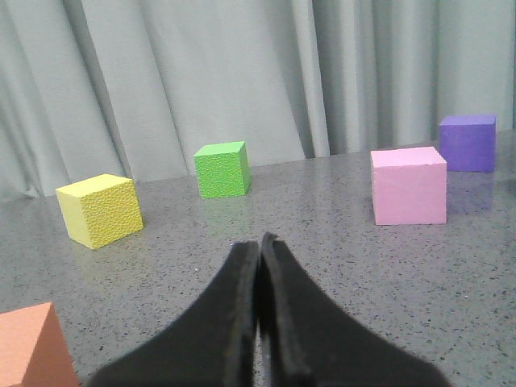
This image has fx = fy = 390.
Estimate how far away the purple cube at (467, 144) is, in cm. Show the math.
Physical size: about 7.2 cm
Edge pixels: (467, 115), (467, 171)
Apparent size = 171 - 115 = 56 px
Distance = focal length * physical size / apparent size = 390 * 7.2 / 56 = 50.1 cm
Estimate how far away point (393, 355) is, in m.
0.063
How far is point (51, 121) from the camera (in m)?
0.601
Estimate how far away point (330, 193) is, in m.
0.485
